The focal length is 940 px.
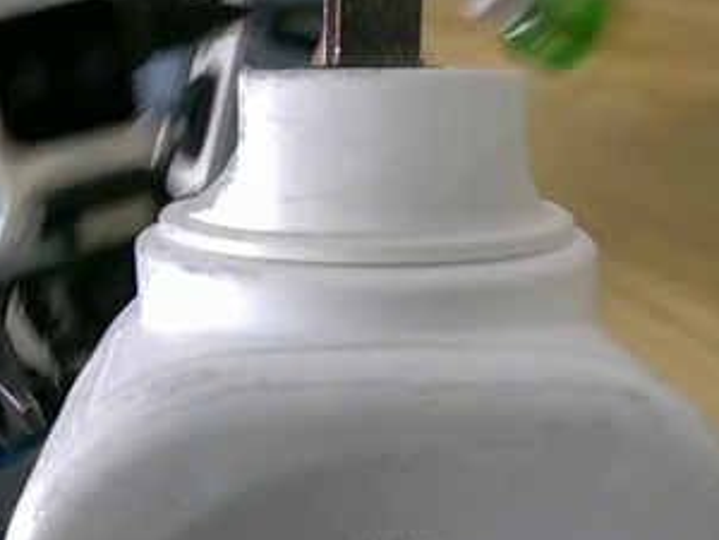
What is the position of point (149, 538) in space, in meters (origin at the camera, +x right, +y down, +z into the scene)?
(-0.014, 0.018, 0.061)

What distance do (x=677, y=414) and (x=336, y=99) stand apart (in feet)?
0.105

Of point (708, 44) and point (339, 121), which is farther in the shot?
point (708, 44)

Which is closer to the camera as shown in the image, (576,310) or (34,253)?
(576,310)

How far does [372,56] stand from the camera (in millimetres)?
74

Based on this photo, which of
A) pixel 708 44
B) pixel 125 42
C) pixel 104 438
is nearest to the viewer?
pixel 104 438

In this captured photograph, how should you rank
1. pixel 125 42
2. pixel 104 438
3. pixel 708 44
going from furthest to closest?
pixel 708 44 → pixel 125 42 → pixel 104 438

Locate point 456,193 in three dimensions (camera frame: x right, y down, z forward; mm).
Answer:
(7, -5, 68)

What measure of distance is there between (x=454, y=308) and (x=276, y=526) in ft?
0.064

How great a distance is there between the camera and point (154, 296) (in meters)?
0.073

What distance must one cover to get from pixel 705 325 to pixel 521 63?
0.623 feet

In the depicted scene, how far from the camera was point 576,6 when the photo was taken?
454mm

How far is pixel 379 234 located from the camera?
0.220 feet

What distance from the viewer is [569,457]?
0.064 metres

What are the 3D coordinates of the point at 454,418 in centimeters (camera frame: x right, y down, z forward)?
(0.6, 1.0, 6.3)

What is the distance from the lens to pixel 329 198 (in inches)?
2.64

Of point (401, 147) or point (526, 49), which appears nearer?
point (401, 147)

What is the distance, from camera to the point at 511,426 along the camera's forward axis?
63 mm

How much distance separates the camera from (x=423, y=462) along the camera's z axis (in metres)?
0.063

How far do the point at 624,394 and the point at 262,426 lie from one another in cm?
2.5

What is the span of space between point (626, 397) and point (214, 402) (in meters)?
0.028

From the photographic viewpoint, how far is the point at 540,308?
70 millimetres
